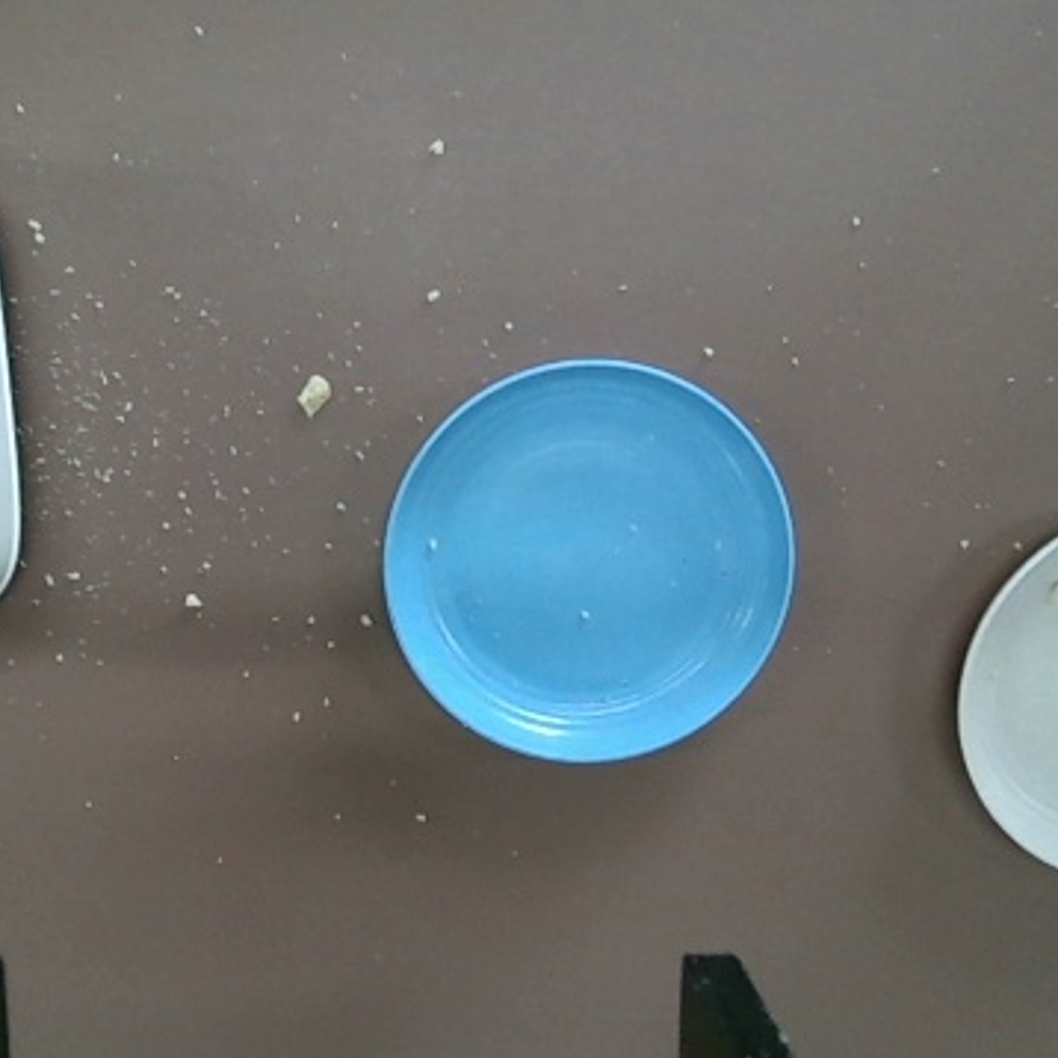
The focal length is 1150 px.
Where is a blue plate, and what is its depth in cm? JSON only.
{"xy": [592, 521], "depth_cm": 56.7}
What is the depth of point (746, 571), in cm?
56.3
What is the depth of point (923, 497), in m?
0.568
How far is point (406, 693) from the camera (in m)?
0.590
